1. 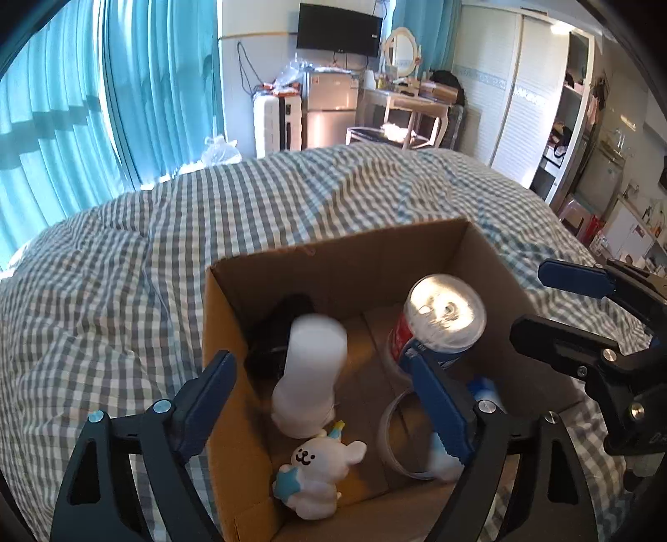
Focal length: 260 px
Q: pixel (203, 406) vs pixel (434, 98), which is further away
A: pixel (434, 98)
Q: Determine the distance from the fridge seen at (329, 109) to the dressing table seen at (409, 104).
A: around 68 centimeters
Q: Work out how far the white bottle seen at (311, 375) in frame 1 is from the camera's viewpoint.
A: around 14 centimeters
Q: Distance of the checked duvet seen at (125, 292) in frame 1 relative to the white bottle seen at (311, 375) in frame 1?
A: around 25 centimeters
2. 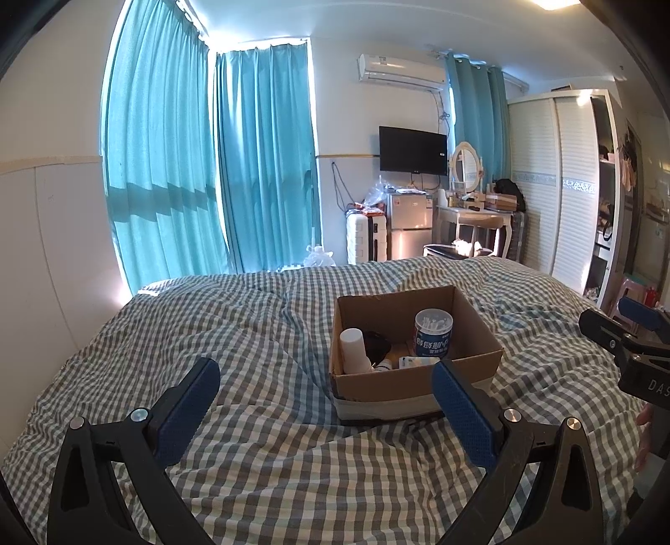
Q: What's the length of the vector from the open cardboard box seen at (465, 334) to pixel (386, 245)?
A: around 178 centimeters
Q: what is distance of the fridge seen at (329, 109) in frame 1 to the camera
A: around 154 centimeters
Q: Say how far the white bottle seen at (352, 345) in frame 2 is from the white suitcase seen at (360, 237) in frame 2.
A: around 177 centimeters
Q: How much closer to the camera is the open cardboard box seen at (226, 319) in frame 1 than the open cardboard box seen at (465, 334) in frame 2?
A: 21 centimeters
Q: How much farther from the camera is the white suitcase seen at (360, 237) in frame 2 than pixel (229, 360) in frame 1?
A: 193 centimeters
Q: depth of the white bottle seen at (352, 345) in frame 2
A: around 35 centimeters
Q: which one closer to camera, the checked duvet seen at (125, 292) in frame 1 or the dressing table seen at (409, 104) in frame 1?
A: the checked duvet
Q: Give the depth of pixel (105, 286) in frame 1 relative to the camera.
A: around 24 centimeters
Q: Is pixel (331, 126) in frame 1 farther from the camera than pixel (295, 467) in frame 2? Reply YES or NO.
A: YES
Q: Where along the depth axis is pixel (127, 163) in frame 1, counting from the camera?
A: around 143 centimeters
